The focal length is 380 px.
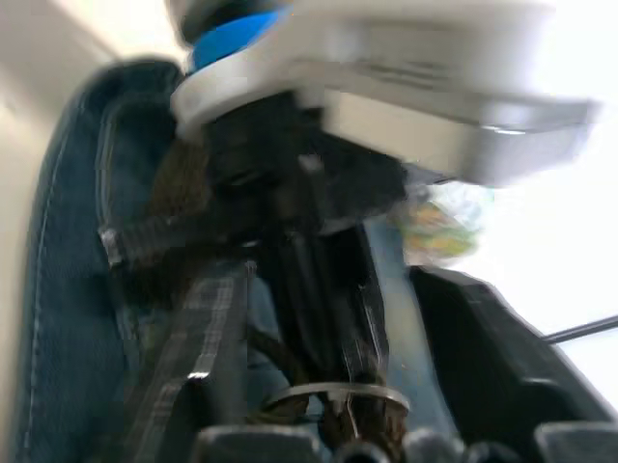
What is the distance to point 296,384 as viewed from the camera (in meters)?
0.104

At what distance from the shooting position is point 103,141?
145mm

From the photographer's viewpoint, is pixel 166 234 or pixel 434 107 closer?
pixel 434 107

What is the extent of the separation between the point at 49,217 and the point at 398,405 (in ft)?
0.377

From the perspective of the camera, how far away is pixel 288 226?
10.3 cm

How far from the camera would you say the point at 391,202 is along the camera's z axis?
9.6cm

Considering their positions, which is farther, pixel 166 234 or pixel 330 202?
pixel 166 234

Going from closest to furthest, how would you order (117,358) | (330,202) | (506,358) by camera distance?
(506,358) < (330,202) < (117,358)

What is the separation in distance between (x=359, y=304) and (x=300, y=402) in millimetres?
31

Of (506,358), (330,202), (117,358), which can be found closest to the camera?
(506,358)

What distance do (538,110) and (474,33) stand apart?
18 mm

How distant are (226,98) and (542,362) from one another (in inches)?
3.50

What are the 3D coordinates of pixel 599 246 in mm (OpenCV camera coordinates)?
(530, 29, 689)

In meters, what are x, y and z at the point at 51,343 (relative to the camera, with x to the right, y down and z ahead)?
(-0.069, 0.030, 0.101)

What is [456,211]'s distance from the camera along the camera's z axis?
47.8 cm

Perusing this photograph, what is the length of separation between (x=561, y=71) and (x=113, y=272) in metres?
0.120

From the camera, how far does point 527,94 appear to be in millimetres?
65

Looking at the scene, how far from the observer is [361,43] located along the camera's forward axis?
2.84 inches

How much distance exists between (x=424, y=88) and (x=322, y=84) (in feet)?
0.070

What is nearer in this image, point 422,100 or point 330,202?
point 422,100

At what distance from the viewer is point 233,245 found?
0.377 ft

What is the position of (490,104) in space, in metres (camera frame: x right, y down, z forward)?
(0.031, -0.022, 0.065)

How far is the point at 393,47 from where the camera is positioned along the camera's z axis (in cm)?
7.1
